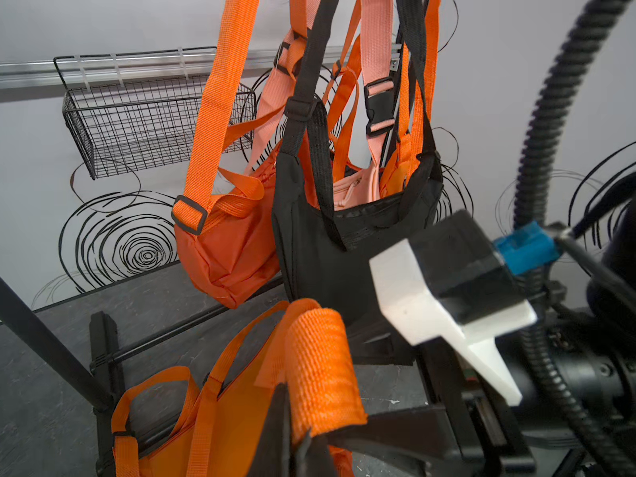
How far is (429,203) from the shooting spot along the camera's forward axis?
379 mm

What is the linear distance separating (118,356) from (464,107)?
0.917m

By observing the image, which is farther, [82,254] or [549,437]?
[82,254]

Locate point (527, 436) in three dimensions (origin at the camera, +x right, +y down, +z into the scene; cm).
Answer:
(11.0, 9.9, 15.1)

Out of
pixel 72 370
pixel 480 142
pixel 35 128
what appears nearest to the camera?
pixel 72 370

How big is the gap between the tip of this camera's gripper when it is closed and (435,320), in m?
0.059

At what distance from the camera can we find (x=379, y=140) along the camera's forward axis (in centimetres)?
39.2

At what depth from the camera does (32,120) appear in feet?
1.349

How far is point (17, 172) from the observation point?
0.432m

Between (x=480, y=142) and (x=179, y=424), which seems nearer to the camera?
(x=179, y=424)

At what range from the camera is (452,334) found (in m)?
0.112

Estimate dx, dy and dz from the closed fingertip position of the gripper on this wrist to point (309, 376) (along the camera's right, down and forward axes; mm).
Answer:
(6, -12, -12)

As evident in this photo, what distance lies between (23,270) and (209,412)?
51.7cm

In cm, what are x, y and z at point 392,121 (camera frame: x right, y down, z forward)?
(10.0, -15.0, 38.1)

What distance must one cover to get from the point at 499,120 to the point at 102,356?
93.4cm

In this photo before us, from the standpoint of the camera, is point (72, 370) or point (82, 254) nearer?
point (72, 370)

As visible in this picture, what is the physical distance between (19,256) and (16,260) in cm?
1.0

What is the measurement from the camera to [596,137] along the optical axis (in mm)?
539

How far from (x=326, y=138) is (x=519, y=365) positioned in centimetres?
25.8

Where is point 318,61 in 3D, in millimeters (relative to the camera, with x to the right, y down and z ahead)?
(0, -167, 272)

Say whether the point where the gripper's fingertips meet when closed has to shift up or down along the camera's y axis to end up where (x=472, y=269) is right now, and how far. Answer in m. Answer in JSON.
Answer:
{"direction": "up", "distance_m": 0.042}

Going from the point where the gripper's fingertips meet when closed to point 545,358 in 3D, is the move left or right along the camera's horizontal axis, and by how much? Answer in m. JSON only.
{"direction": "right", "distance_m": 0.121}

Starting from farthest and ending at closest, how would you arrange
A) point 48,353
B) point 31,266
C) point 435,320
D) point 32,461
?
1. point 31,266
2. point 32,461
3. point 48,353
4. point 435,320

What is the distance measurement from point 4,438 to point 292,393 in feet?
1.982

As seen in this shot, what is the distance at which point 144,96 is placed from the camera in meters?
0.472

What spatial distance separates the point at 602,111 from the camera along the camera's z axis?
0.525 metres

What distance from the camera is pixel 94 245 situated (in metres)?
0.569
